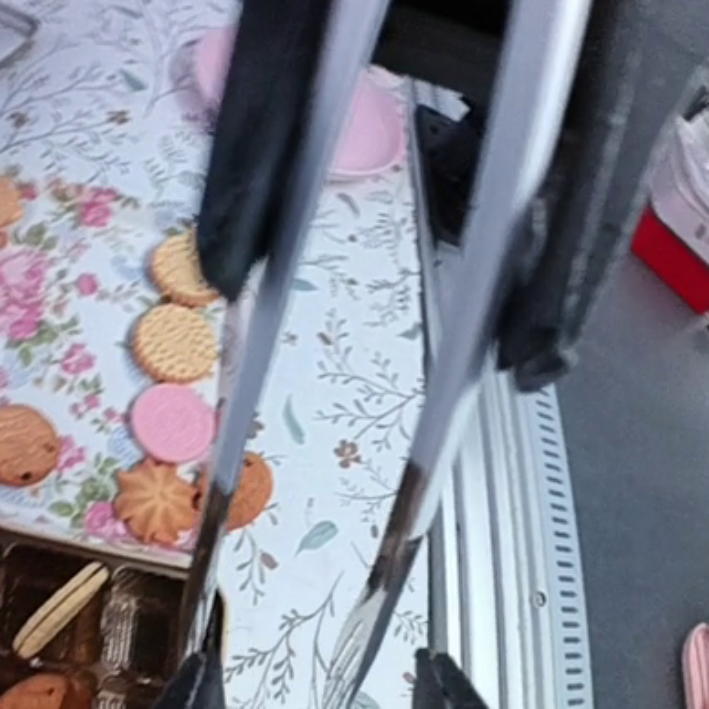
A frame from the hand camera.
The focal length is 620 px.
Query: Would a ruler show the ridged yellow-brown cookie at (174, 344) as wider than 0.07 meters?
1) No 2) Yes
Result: 1) No
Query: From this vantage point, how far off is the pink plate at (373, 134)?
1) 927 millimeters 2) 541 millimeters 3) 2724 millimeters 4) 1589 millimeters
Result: 2) 541 millimeters
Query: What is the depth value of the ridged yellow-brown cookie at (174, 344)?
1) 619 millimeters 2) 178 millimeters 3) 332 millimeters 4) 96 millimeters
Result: 3) 332 millimeters
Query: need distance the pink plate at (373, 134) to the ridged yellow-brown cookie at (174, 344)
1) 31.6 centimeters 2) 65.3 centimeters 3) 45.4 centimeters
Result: 1) 31.6 centimeters
